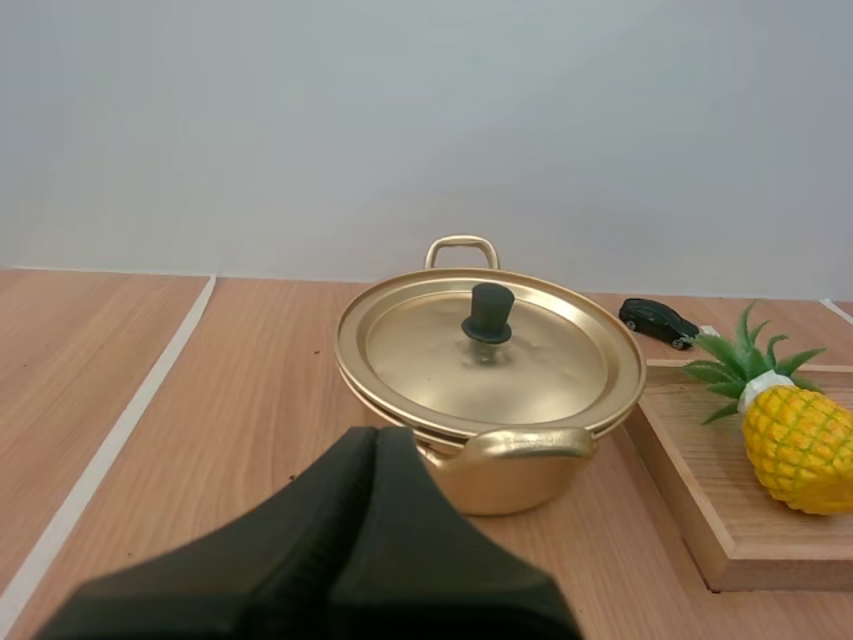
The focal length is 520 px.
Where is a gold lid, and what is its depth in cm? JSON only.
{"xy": [569, 367], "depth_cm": 27.3}
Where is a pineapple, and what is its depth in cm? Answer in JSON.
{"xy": [797, 434], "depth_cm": 26.5}
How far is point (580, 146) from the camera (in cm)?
44.1
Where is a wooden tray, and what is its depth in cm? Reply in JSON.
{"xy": [748, 540], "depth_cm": 26.4}
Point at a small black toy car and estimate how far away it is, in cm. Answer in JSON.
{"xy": [653, 319], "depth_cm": 44.2}
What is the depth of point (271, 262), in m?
0.479
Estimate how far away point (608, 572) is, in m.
0.251
